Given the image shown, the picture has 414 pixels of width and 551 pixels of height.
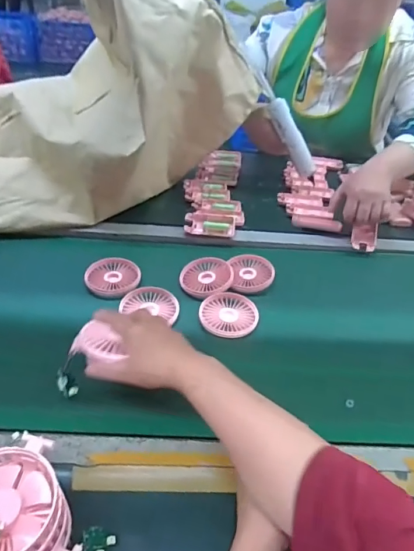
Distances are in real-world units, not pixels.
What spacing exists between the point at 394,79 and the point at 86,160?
731 mm

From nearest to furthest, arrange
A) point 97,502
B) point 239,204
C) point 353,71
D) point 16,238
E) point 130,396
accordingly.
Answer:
point 97,502, point 130,396, point 16,238, point 239,204, point 353,71

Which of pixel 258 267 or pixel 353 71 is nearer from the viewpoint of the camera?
pixel 258 267

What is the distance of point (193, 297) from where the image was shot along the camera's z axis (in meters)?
0.72

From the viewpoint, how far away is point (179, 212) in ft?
2.90

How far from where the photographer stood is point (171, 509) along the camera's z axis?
1.410 ft

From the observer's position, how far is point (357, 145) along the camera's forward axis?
1102 millimetres

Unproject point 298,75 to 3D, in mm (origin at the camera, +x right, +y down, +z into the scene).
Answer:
(225, -494, 1063)

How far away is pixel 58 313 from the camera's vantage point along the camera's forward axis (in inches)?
31.34

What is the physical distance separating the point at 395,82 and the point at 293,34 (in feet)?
0.88

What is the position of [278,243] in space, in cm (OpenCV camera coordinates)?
(13.9, -6.2, 83.6)

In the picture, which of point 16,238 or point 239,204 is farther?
point 239,204

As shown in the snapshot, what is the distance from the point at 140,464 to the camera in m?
0.47

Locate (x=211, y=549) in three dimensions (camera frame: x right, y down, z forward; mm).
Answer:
(5, 255, 398)

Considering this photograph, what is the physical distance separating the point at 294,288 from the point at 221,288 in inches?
4.93

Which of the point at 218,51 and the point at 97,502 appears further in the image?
the point at 218,51

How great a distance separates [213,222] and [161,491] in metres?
0.50

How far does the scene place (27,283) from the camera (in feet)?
2.58

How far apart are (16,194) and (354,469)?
0.74 meters

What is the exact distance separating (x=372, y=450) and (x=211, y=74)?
695 millimetres

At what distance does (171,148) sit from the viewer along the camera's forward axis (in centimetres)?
90.2

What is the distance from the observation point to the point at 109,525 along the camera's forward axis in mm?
419

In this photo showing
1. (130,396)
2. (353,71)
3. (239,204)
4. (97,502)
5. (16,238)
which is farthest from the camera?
(353,71)
